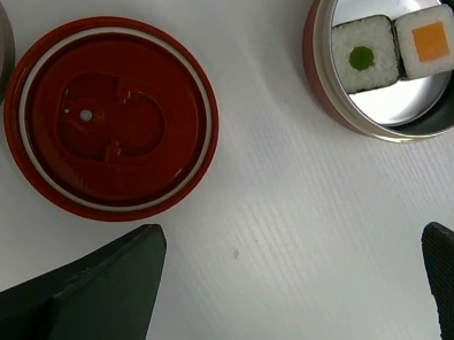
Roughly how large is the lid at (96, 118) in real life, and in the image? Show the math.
Physical span ≈ 11.7 cm
Edges: (5, 118), (217, 118)
Span in the image = 217 − 5 = 212 px
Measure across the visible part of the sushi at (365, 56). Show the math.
Physical span ≈ 4.0 cm
Edges: (358, 20), (372, 88)
Span in the image = √((372 − 358)² + (88 − 20)²) = 69 px
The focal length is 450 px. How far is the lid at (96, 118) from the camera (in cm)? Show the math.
Depth = focal length × physical span ÷ span in the image = 450 × 11.7 ÷ 212 = 24.8 cm
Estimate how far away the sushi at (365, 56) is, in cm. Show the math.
Depth = focal length × physical span ÷ span in the image = 450 × 4.0 ÷ 69 = 26.1 cm
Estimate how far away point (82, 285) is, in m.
0.094
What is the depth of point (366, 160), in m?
0.309
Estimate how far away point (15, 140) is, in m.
0.250
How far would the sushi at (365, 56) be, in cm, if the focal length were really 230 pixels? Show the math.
Depth = focal length × physical span ÷ span in the image = 230 × 4.0 ÷ 69 = 13.3 cm
